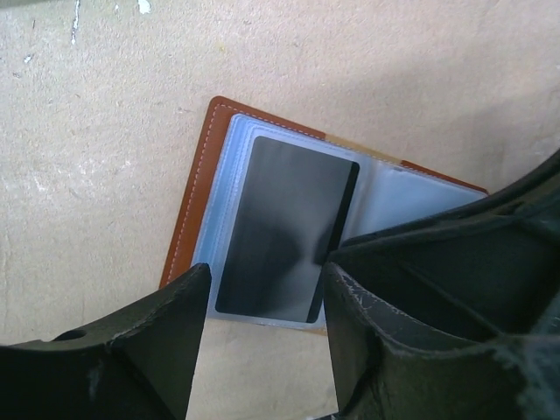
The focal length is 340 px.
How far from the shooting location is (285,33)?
16.0cm

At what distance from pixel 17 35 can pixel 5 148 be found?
47 millimetres

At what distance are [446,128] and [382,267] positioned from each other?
93 mm

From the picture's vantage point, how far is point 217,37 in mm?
154

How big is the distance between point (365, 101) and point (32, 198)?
0.16m

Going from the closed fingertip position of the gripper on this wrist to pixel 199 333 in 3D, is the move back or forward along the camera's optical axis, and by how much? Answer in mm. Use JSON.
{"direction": "back", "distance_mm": 21}

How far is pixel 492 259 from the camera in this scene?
0.12 m

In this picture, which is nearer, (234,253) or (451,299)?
(451,299)

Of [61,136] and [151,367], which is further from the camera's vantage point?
[61,136]

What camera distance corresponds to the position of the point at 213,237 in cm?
16.7

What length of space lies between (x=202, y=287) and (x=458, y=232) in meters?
0.10

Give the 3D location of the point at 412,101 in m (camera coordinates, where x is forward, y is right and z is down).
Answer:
(0.178, 0.067, -0.059)

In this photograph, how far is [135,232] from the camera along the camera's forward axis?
0.530 feet

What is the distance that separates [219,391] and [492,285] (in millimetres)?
146

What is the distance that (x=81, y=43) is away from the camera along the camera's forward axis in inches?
5.67

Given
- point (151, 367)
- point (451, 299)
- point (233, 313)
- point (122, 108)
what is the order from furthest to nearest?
point (233, 313), point (122, 108), point (451, 299), point (151, 367)

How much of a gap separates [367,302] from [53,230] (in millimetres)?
143

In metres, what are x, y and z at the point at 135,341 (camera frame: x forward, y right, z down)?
(0.071, -0.032, 0.027)

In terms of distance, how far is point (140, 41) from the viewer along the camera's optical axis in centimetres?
14.8

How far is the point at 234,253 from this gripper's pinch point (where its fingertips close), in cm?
2.7

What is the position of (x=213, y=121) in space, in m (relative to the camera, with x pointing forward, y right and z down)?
(0.160, -0.033, -0.043)

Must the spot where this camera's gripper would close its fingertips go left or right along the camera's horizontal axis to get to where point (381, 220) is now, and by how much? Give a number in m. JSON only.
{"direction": "right", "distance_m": 0.059}

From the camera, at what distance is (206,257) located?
16.8 centimetres

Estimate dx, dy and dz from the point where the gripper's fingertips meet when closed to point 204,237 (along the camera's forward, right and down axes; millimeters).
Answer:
(19, -31, -13)

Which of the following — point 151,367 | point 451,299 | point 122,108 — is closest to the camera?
point 151,367

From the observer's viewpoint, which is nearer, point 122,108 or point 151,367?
point 151,367

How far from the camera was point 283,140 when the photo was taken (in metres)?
0.16
